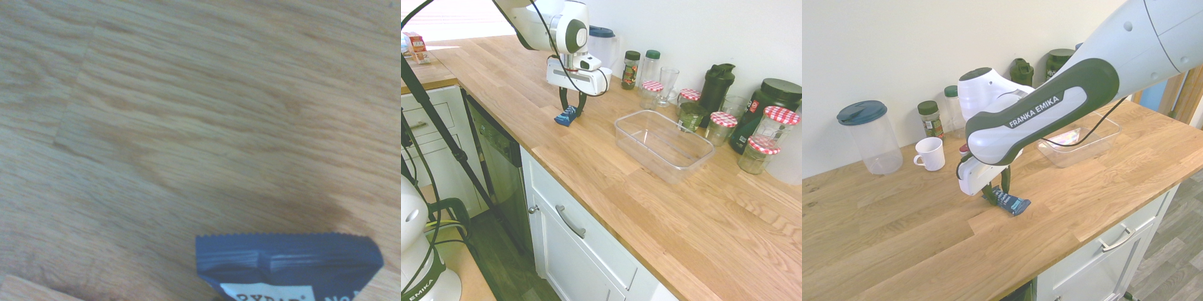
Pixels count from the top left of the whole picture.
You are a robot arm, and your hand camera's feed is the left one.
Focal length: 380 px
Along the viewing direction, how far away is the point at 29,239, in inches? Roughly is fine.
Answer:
6 inches
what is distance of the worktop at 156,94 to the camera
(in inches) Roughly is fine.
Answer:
6 inches
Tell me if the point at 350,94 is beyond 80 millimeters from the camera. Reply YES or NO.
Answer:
YES
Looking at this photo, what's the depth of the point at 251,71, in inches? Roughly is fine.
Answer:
6 inches
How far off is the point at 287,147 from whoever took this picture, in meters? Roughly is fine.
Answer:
0.14 meters
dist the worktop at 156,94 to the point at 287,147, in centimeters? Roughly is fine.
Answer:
5 centimeters
